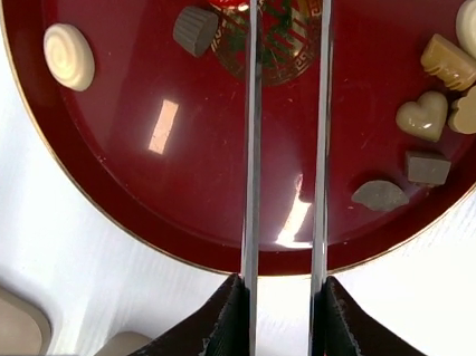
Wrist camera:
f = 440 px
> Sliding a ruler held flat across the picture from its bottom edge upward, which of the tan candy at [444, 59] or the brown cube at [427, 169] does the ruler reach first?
The brown cube.
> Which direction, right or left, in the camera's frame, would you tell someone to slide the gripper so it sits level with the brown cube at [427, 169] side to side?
Right.
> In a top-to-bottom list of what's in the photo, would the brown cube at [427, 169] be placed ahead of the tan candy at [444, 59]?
No.
